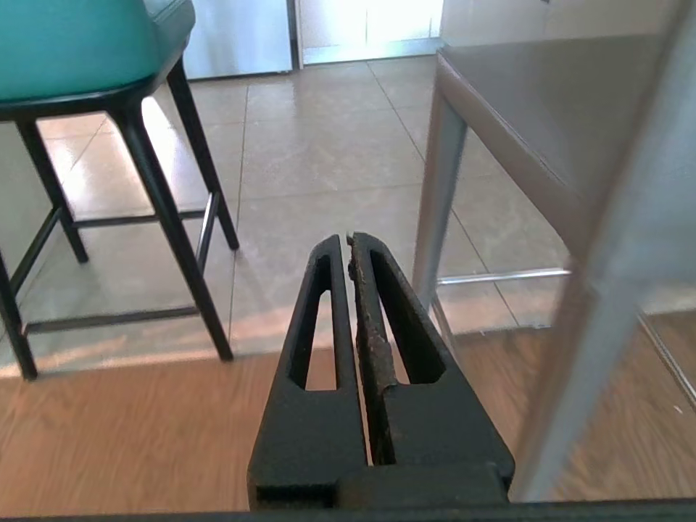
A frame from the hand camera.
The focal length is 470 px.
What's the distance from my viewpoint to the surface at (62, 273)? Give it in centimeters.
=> Looks like 114.9cm.
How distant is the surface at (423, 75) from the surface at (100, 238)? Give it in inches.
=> About 64.2in.
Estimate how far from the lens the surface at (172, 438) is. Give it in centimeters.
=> Around 80.6cm.
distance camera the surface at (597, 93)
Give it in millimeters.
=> Roughly 462mm from the viewpoint.
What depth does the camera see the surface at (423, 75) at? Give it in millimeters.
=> Its depth is about 2214mm.
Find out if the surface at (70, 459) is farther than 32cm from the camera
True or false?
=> True
